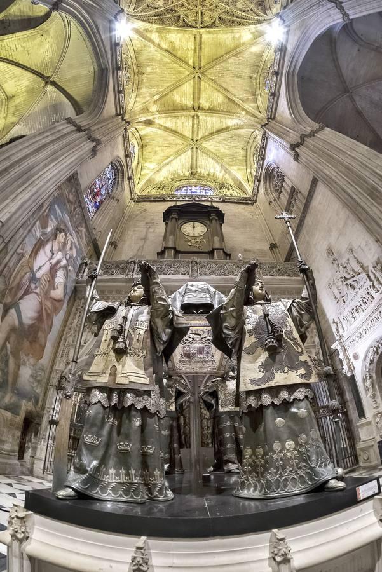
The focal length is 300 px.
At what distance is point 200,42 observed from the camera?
527 inches

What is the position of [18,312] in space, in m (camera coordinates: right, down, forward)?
(-4.14, 0.63, 7.10)

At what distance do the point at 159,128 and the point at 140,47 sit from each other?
3.67 m

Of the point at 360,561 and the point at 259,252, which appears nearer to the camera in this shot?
the point at 360,561

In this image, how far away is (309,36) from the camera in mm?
9844

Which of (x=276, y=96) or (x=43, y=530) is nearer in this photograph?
(x=43, y=530)

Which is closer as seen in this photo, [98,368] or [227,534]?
[227,534]

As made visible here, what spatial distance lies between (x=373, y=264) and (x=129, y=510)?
7.67m

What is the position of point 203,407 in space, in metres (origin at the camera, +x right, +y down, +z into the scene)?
(0.23, 2.19, 5.36)

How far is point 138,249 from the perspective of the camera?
45.3 feet

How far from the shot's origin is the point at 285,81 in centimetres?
1110

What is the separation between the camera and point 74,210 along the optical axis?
10047mm

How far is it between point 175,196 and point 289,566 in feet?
55.0

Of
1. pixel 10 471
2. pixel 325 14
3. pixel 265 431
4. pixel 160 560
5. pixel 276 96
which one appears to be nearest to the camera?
pixel 160 560

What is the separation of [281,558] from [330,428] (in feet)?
22.2

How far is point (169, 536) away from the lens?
53.7 inches

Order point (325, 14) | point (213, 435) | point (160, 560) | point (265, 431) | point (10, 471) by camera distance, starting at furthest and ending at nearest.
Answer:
point (325, 14) → point (10, 471) → point (213, 435) → point (265, 431) → point (160, 560)

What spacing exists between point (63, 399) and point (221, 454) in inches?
111

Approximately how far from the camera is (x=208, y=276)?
9.78 meters

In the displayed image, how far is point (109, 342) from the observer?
8.45 feet

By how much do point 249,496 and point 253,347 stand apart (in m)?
1.08

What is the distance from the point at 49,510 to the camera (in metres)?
1.53

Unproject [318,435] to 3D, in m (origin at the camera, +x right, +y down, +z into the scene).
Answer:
(0.93, 1.08, 2.16)
